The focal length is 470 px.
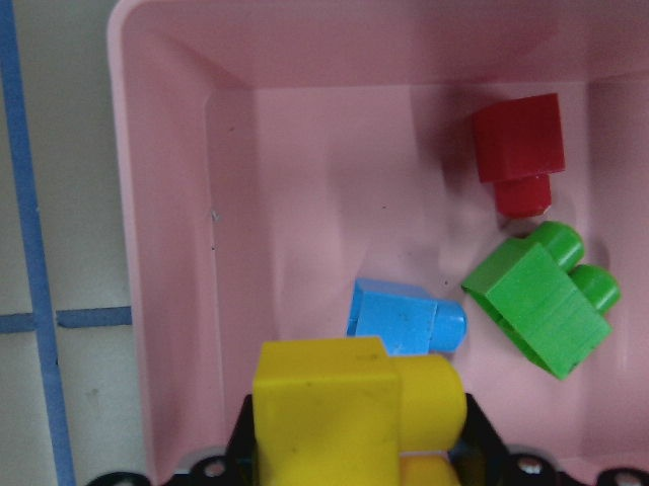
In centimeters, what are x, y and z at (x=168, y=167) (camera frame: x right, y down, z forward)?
(-6.3, -3.1, 18.6)

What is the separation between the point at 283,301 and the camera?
261 millimetres

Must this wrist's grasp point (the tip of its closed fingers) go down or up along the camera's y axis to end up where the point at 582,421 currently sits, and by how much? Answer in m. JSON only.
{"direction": "down", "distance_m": 0.050}

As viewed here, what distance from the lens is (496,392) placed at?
0.277m

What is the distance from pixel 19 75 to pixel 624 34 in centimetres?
28.5

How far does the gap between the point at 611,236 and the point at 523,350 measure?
0.085 m

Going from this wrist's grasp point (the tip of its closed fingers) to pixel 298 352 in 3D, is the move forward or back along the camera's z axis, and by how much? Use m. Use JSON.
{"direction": "back", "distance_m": 0.029}

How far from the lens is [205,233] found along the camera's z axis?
0.242 metres

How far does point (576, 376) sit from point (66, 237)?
0.987 ft

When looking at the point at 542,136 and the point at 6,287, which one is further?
the point at 6,287

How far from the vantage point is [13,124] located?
24.3 cm

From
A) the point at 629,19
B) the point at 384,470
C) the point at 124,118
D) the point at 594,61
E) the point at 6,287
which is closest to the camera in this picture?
the point at 384,470

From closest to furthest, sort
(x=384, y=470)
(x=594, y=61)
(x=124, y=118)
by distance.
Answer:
(x=384, y=470), (x=124, y=118), (x=594, y=61)

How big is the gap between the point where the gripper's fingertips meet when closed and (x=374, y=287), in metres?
0.091

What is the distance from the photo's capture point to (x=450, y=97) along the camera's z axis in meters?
0.256

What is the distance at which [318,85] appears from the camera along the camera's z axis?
246mm

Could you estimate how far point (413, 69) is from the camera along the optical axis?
0.227 m

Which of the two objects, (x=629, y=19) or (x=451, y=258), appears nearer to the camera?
(x=629, y=19)

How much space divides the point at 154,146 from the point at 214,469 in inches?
4.46

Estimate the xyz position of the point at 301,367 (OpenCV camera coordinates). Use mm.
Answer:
(-7, 32, 123)

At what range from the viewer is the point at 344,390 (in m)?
0.117

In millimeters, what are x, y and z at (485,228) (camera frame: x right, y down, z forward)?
(89, -9, 265)

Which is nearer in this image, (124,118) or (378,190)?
(124,118)

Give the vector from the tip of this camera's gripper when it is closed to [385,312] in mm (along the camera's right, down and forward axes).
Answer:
(17, -24, 73)

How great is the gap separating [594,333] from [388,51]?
17.4cm

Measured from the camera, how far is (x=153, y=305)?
16.5 centimetres

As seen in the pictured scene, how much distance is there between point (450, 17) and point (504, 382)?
0.204 meters
